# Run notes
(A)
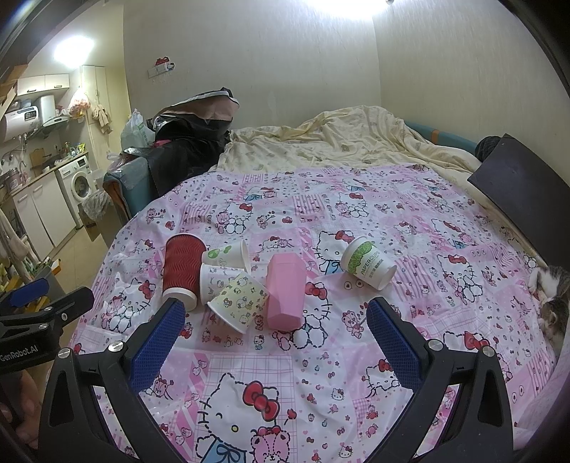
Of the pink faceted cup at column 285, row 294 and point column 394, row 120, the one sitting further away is point column 394, row 120.
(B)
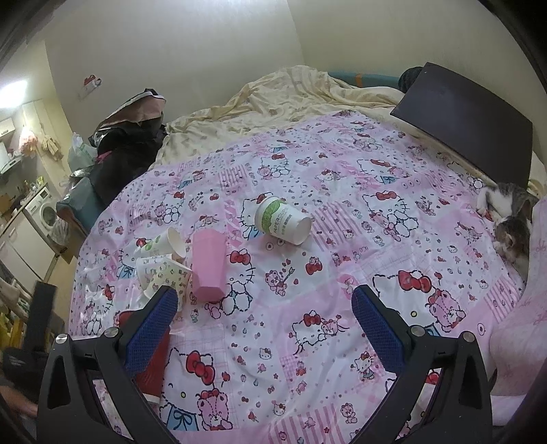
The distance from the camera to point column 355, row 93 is 819mm.
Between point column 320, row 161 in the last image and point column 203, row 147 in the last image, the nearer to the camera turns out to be point column 320, row 161 in the last image.
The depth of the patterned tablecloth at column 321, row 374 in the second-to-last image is 240mm.
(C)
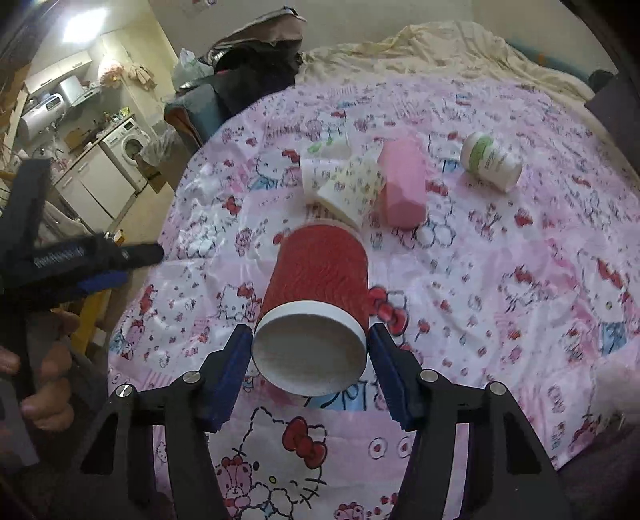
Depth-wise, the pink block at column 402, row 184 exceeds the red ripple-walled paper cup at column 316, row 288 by 148mm.
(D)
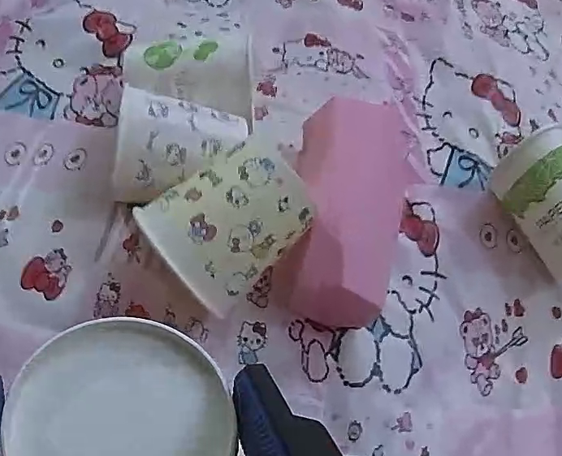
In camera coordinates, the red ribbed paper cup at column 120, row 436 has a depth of 105mm.
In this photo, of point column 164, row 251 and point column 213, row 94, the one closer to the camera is point column 164, row 251.
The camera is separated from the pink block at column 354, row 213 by 255mm.
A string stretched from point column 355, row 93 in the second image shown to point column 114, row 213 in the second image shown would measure 1150mm.
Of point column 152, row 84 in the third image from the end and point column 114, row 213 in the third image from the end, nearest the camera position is point column 114, row 213 in the third image from the end.
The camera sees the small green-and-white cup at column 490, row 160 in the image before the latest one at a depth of 243mm.
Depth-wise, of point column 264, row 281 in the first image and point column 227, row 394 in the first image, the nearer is point column 227, row 394 in the first image.
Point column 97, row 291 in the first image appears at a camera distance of 372mm.
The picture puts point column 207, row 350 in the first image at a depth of 278mm.
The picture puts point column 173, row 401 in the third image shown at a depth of 60mm.
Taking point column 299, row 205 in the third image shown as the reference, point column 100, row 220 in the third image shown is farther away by 1414mm.
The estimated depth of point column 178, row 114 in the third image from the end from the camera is 1378mm.
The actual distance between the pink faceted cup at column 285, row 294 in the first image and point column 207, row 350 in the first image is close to 144mm.
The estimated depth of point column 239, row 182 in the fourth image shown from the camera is 220mm.
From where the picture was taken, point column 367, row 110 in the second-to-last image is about 500mm away.
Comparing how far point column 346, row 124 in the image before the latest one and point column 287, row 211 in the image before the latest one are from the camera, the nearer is point column 287, row 211 in the image before the latest one.
